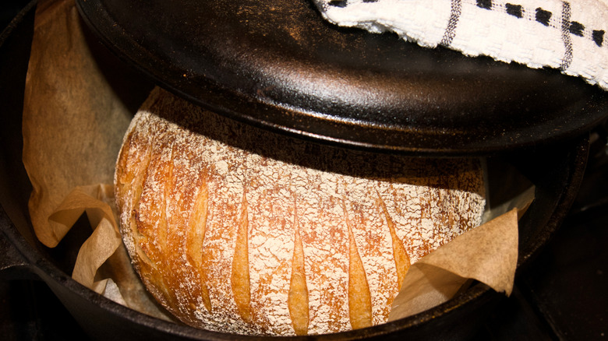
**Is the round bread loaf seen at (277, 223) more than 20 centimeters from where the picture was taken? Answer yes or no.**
yes

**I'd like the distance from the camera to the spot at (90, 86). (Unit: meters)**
0.53 meters

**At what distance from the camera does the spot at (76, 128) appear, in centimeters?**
52 centimeters

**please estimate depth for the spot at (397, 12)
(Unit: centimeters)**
33 centimeters

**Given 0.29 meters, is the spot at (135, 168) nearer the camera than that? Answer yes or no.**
no

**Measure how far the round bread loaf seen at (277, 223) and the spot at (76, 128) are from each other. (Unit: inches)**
8 inches

